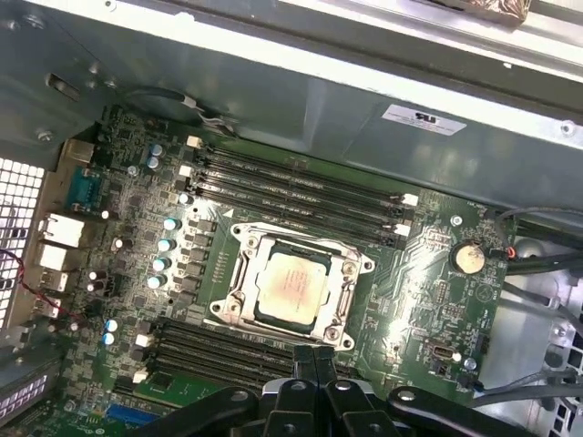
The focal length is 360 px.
Operator: Let me know the depth of pixel (x=285, y=413). [m] Roughly is fine.
Robot: 0.09 m
Operator: How far is pixel (x=36, y=239) from me, looking through this camera? [m] Roughly is fine.
Robot: 0.22 m
Operator: How far does the cpu @ (x=292, y=287) lie from the point of view of this shot? [m] Roughly is fine.
Robot: 0.24 m
Operator: the depth at pixel (x=209, y=390)? [m] Roughly is fine.
Robot: 0.24 m
Operator: Please tell me whether pixel (x=444, y=20) or pixel (x=119, y=85) is farther from the camera.
Robot: pixel (x=444, y=20)
